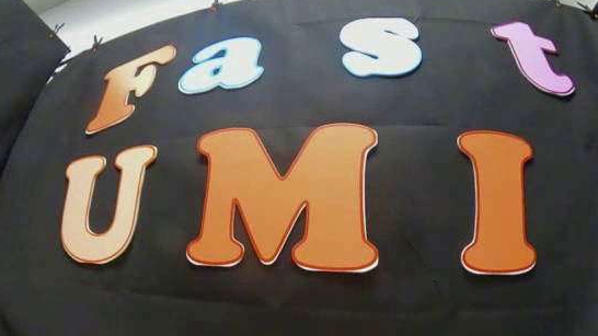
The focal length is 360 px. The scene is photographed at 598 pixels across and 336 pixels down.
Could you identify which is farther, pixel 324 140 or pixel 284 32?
pixel 284 32

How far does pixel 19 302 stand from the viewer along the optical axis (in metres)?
0.64

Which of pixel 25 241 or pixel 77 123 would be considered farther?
pixel 77 123

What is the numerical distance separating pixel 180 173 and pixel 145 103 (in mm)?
334

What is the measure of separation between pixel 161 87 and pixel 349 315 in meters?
0.84

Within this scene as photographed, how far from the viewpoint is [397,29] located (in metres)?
0.88

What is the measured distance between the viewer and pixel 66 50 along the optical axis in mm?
1383

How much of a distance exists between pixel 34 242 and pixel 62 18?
5.634 ft

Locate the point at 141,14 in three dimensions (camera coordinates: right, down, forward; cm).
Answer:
(-74.0, -93.2, 148.6)

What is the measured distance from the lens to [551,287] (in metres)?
0.47

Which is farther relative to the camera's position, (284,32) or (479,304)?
(284,32)

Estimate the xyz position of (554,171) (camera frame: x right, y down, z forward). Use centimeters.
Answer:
(49.7, -3.1, 55.5)

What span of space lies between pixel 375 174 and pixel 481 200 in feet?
0.66

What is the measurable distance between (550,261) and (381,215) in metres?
0.33

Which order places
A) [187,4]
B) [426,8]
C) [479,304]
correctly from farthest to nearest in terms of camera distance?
[187,4], [426,8], [479,304]

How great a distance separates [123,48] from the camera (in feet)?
3.72

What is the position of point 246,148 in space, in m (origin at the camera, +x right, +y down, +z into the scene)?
(-0.107, -0.049, 0.727)

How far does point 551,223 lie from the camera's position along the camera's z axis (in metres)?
0.51

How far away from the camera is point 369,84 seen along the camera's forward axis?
766 mm

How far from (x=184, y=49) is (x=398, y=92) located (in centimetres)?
68.7

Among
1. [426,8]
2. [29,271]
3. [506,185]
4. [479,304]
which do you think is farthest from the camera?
[426,8]

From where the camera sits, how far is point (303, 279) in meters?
0.59

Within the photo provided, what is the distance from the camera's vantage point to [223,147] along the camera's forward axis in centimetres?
74.1
